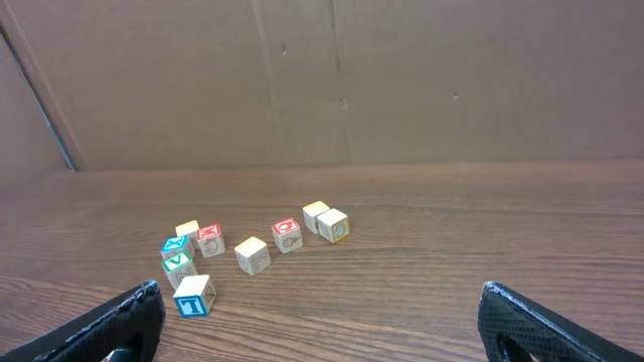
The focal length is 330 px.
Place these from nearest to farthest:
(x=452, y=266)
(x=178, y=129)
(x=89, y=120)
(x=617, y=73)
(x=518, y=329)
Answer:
(x=518, y=329)
(x=452, y=266)
(x=617, y=73)
(x=178, y=129)
(x=89, y=120)

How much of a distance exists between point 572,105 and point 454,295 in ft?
1.285

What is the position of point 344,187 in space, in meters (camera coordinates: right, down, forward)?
(0.045, 0.014, 0.571)

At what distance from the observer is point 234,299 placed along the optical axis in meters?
0.365

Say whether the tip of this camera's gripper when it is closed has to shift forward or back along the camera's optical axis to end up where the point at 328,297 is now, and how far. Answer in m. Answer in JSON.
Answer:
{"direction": "forward", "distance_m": 0.252}

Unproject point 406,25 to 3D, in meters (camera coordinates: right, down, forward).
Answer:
(0.140, -0.249, 0.524)

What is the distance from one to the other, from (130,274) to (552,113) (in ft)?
2.211

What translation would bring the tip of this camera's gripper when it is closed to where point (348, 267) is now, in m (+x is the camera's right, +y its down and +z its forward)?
(0.035, 0.069, 0.288)

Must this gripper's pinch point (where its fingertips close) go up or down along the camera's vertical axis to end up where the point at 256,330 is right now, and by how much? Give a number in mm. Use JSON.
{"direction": "down", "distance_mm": 114}

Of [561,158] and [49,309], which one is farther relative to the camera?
[561,158]

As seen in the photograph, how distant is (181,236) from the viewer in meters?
0.440

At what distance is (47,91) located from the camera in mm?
841

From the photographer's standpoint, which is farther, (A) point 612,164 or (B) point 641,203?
(A) point 612,164

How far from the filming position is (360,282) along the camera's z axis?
0.360 meters

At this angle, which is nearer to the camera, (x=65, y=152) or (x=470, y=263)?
(x=470, y=263)

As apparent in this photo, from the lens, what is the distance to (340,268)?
383mm

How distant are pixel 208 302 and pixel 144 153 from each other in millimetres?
613

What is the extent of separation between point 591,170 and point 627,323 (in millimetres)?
306

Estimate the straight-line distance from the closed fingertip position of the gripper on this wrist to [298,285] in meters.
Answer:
0.288

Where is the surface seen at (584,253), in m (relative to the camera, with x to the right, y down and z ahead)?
(0.282, 0.079, 0.343)

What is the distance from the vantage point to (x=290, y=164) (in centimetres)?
70.2

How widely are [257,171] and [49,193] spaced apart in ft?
1.739

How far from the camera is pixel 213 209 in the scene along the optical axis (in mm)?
572

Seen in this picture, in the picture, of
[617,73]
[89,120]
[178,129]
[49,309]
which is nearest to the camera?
[49,309]

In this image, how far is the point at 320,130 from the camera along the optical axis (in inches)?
25.44

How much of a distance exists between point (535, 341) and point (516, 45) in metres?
0.546

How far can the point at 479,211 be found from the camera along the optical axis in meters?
0.442
